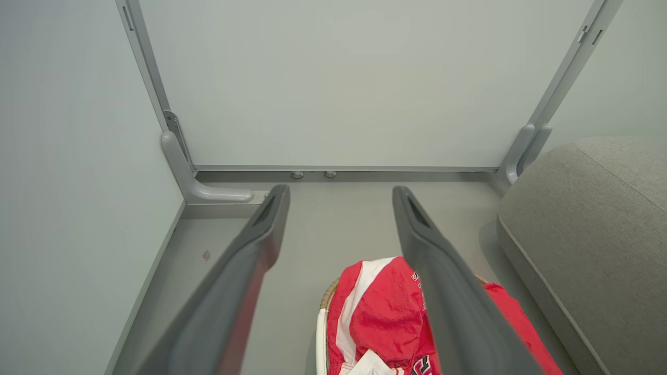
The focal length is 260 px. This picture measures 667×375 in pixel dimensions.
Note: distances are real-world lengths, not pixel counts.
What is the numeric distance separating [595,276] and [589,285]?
2.1 cm

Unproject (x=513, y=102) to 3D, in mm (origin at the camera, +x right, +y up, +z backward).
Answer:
(492, 211, -687)

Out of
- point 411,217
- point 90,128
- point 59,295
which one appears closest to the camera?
point 411,217

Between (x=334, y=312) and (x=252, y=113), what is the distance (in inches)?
18.87

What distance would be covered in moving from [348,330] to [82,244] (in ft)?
1.23

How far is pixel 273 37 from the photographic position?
521mm

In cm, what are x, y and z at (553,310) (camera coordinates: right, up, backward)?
(41.5, -24.9, -46.1)

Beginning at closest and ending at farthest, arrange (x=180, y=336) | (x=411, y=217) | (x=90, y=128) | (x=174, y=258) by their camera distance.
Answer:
1. (x=180, y=336)
2. (x=411, y=217)
3. (x=90, y=128)
4. (x=174, y=258)

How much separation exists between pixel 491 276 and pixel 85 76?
83.6 cm

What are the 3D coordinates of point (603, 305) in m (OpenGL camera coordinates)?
(0.417, -0.196, -0.367)

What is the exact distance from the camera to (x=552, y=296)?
456mm

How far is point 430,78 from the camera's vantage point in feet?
2.03

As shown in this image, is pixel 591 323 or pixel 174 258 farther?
pixel 174 258

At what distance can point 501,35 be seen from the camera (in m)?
0.57

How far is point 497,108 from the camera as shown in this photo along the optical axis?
2.278ft

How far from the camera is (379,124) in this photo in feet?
2.25

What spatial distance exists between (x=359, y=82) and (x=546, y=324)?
0.67 meters

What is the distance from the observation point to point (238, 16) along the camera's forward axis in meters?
0.49

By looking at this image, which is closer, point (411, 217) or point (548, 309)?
point (411, 217)

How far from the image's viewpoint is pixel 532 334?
1.124ft

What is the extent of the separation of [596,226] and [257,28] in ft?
2.30

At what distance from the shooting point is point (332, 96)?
0.62 m

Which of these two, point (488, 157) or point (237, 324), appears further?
point (488, 157)
